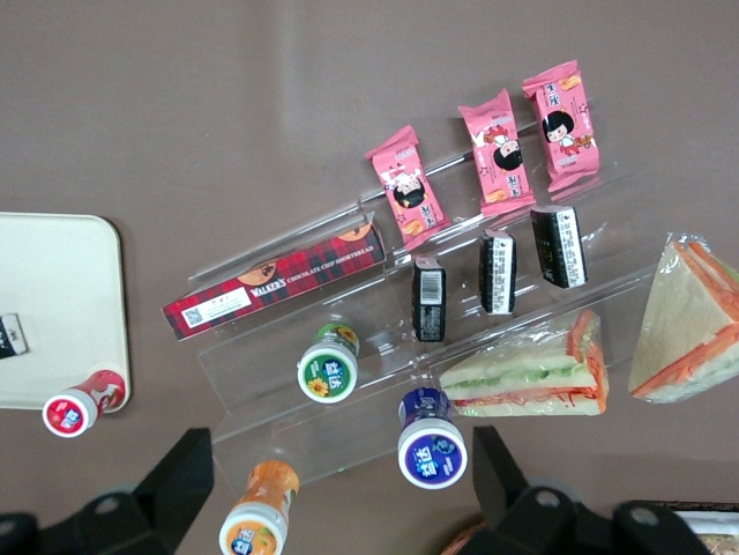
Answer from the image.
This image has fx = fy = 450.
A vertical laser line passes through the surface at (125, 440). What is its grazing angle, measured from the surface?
90°

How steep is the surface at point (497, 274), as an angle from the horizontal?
5°

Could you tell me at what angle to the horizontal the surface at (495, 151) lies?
2°

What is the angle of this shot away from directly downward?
11°

